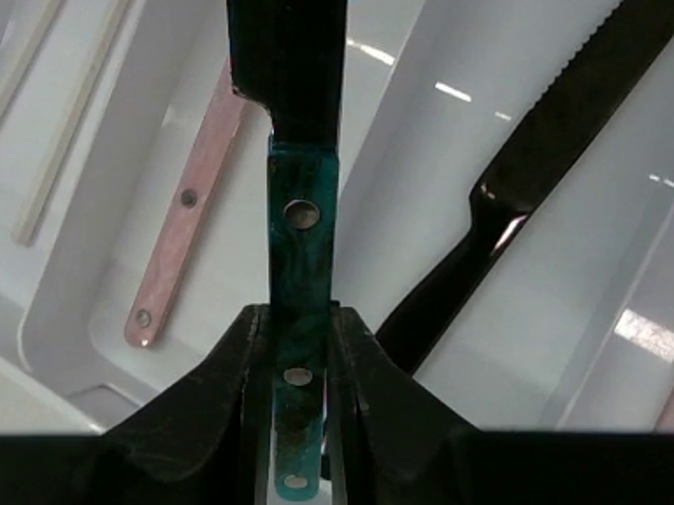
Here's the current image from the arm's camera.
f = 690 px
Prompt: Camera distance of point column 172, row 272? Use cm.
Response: The depth at point column 172, row 272 is 23.8 cm.

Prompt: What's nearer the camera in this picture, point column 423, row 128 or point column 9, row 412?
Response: Depth-wise, of point column 423, row 128 and point column 9, row 412, the nearer is point column 423, row 128.

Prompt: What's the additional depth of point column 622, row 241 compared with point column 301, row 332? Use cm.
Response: Relative to the camera, point column 622, row 241 is deeper than point column 301, row 332 by 7.4 cm.

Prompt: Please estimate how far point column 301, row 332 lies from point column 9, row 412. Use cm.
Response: Point column 301, row 332 and point column 9, row 412 sit about 19.8 cm from each other.

